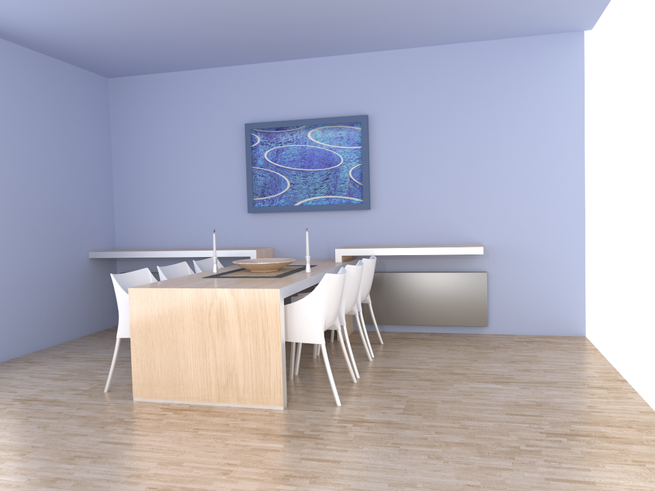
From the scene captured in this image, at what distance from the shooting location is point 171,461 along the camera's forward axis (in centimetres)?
267

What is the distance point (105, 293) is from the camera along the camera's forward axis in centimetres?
604

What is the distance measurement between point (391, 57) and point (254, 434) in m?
3.81

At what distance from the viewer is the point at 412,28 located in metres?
4.77

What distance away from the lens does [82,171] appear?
5.71 metres

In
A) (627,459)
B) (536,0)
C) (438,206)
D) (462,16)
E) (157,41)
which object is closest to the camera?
(627,459)

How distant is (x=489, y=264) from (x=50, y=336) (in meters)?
4.12

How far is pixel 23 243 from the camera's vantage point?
4950 mm

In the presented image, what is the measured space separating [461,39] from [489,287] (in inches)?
89.4

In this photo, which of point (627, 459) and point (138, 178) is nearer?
point (627, 459)

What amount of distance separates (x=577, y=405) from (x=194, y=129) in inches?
174

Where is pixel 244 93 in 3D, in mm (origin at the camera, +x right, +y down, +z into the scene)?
(-842, -1545, 5769)

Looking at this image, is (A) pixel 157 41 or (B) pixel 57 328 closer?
(A) pixel 157 41

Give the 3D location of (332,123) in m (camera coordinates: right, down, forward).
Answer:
(0.05, -1.18, 5.49)

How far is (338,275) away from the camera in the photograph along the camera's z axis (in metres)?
3.50

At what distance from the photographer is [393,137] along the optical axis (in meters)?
5.42

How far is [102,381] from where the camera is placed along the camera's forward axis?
4.03 metres

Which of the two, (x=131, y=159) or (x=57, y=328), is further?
(x=131, y=159)

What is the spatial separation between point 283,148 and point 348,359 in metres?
2.55

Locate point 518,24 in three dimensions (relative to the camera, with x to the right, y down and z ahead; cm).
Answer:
(160, -185, 475)

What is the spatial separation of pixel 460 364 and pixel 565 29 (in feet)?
9.96

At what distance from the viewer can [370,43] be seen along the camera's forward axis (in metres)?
5.15

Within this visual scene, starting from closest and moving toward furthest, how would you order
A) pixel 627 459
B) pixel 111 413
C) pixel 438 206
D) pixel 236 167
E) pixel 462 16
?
pixel 627 459
pixel 111 413
pixel 462 16
pixel 438 206
pixel 236 167
